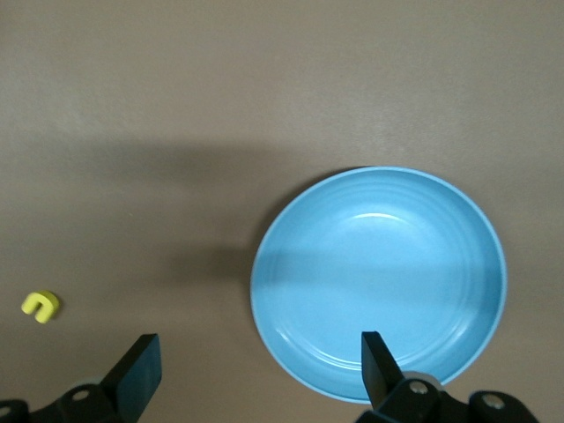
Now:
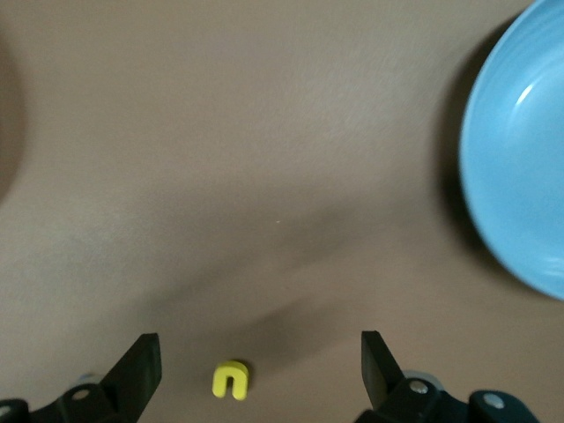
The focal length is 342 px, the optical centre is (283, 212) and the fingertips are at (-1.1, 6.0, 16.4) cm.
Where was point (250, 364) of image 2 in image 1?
[63, 303]
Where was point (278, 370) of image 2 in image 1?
[80, 316]
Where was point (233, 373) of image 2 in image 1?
[43, 301]
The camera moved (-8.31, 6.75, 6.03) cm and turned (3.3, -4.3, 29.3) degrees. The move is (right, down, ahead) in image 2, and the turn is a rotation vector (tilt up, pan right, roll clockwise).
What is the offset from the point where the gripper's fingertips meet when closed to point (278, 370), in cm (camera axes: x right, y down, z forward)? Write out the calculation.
Same point in image 1: (80, 316)
Lens distortion: small
Without the rotation = (80, 316) rotated by (-3.3, 4.3, -29.3) degrees = (187, 413)
Shift in x = 187 - 278 = -91 px
Pixels from centre = 187 - 283 = -96 px
Depth = (focal length · move right - pixels from centre · move ahead) / shift = (342 · (-8.31) - (-96) · 6.03) / (-91) = (-2842.02 - (-578.88)) / (-91) = -2263.14 / (-91) = 24.9 cm
Right of the camera = (x - centre x) · depth / focal length = (278 - 283) · 24.9 / 342 = -0.4 cm
Down from the camera = (y - centre y) · depth / focal length = (370 - 212) · 24.9 / 342 = 11.5 cm
From the fingertips = (right, down, depth) - fingertips = (-0.4, 11.5, 24.9) - (-1.1, 6.0, 16.4) = (0.7, 5.5, 8.5) cm
If I closed now, would that point be between the fingertips? no
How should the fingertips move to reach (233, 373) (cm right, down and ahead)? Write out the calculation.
Same point in image 1: (43, 301)
Lens distortion: small
Without the rotation = (43, 301) rotated by (-3.3, 4.3, -29.3) degrees = (149, 416)
Shift in x = 149 - 233 = -84 px
Pixels from centre = 149 - 283 = -134 px
Depth = (focal length · move right - pixels from centre · move ahead) / shift = (342 · (-8.31) - (-134) · 6.03) / (-84) = (-2842.02 - (-808.02)) / (-84) = -2034 / (-84) = 24.2 cm
Right of the camera = (x - centre x) · depth / focal length = (233 - 283) · 24.2 / 342 = -3.5 cm
Down from the camera = (y - centre y) · depth / focal length = (373 - 212) · 24.2 / 342 = 11.4 cm
From the fingertips = (right, down, depth) - fingertips = (-3.5, 11.4, 24.2) - (-1.1, 6.0, 16.4) = (-2.4, 5.4, 7.8) cm
If I closed now, would that point be between the fingertips? no
